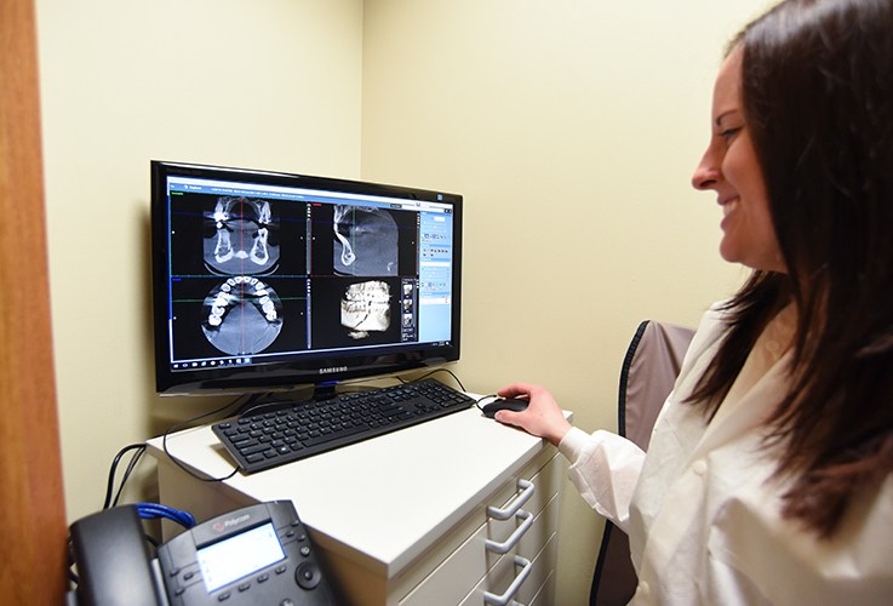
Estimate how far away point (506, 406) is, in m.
1.071
